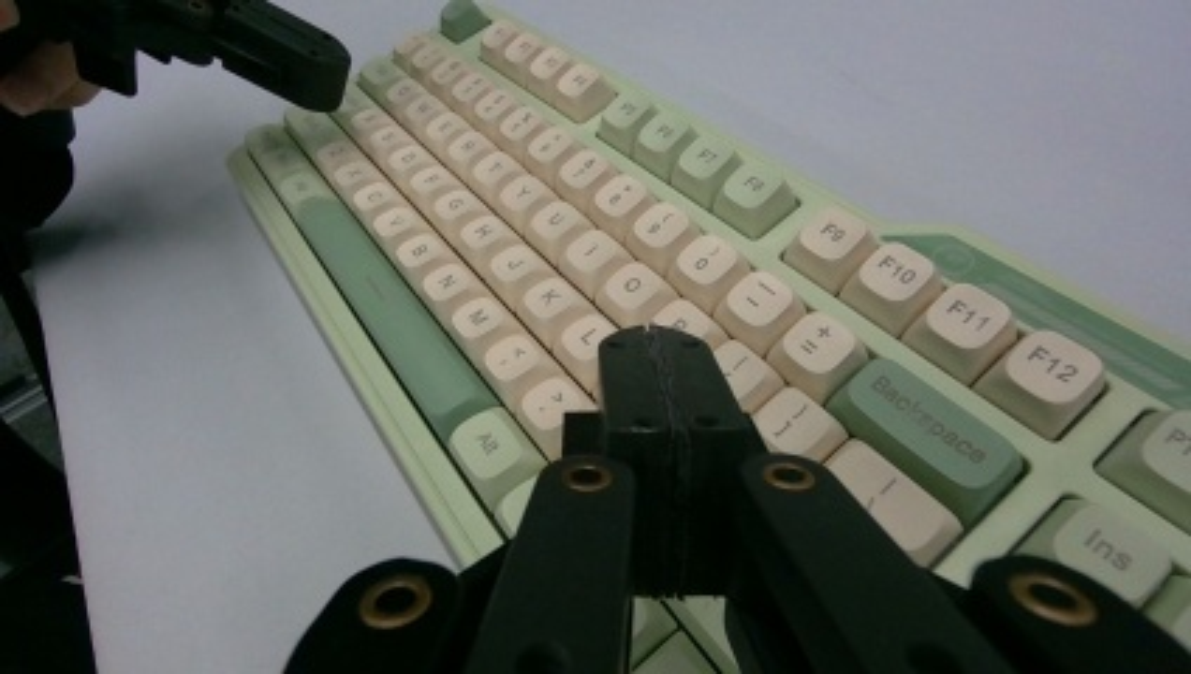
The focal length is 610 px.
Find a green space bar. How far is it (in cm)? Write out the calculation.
Pixel: (439, 380)
Opposite edges: (366, 328), (414, 294)
Apparent span = √((414 - 366)² + (328 - 294)²) = 59 px
Physical span ≈ 1.7 cm
Distance = focal length · physical span / apparent span = 610 · 1.7 / 59 = 17.6 cm
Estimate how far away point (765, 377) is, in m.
0.143
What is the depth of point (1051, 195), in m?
0.201
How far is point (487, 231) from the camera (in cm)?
19.4
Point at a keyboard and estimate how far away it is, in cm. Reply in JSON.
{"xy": [507, 212], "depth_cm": 19.9}
